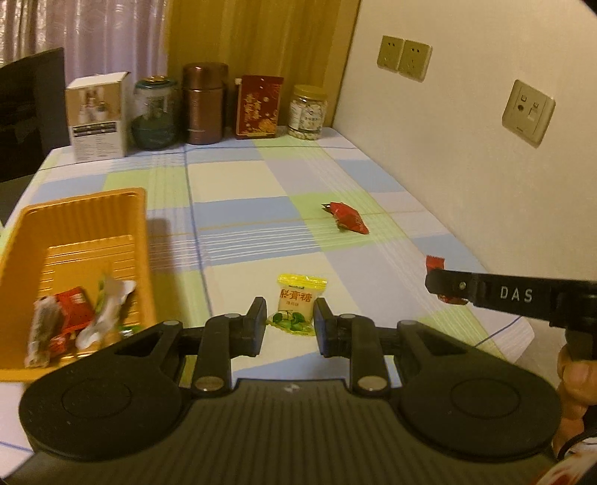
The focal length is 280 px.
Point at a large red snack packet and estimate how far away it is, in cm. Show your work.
Location: (347, 218)
Edges: (337, 225), (355, 210)
Span in pixels = √((355 − 337)² + (225 − 210)²) = 23 px
True span ≈ 3.9 cm
Distance from the camera = focal length × true span ÷ span in pixels = 280 × 3.9 ÷ 23 = 47.5 cm
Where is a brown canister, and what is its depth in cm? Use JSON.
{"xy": [204, 80], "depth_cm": 53.8}
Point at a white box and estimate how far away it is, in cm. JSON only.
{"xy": [98, 100], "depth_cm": 42.7}
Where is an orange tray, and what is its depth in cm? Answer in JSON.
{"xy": [61, 246], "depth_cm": 31.7}
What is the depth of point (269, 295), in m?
0.336
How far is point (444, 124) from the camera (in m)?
0.477
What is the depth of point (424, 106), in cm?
51.3
